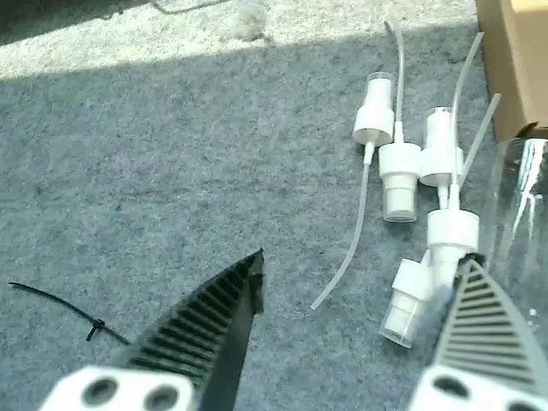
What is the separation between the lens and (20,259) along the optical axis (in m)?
0.27

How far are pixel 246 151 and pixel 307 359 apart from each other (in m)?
0.13

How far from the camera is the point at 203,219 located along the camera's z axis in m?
0.24

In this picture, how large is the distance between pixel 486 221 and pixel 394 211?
0.167ft

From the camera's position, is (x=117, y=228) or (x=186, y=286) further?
(x=117, y=228)

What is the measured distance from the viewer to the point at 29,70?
0.32 meters

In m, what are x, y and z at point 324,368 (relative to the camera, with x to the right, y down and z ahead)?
(0.027, 0.087, 0.206)

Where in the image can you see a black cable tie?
(98, 324)

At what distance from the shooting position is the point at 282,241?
0.23 metres

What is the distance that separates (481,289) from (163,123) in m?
0.23

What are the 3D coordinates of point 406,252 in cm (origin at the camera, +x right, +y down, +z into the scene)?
(7.3, 2.6, 21.4)

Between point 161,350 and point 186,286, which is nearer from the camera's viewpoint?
point 161,350

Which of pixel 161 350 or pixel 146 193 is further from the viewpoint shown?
pixel 146 193

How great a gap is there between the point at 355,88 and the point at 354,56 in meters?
0.02

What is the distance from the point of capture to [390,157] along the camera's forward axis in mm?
211

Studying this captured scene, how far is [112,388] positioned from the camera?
7.6 centimetres

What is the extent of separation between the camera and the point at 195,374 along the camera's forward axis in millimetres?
83

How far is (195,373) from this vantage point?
8.3cm
